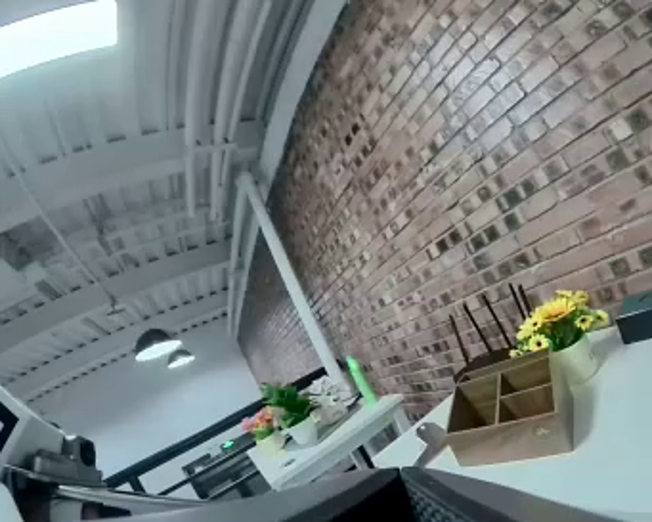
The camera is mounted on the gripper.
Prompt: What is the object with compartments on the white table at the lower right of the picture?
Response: It is a brown desk organizer box.

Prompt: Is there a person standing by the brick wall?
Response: No, nobody is standing by the brick wall.

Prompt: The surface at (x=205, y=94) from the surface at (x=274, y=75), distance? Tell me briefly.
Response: About 50.3 centimeters, straight-line.

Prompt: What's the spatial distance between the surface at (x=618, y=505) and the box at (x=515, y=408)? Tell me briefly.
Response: ~22.3 centimeters

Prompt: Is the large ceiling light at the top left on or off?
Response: Switched on

